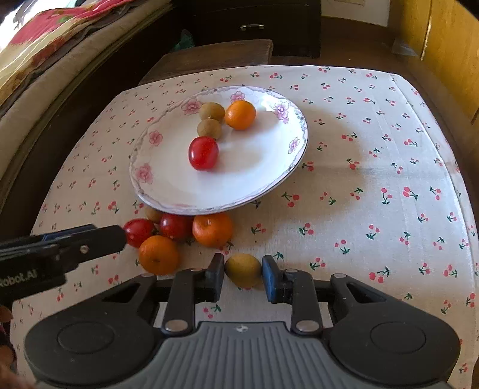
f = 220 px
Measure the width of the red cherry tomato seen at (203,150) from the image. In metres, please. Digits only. 0.030
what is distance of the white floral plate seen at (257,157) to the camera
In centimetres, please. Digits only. 22.0
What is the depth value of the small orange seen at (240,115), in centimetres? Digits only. 22.5
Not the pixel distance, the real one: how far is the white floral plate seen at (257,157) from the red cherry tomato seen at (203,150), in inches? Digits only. 2.1
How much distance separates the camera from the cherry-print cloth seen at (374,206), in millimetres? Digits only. 178
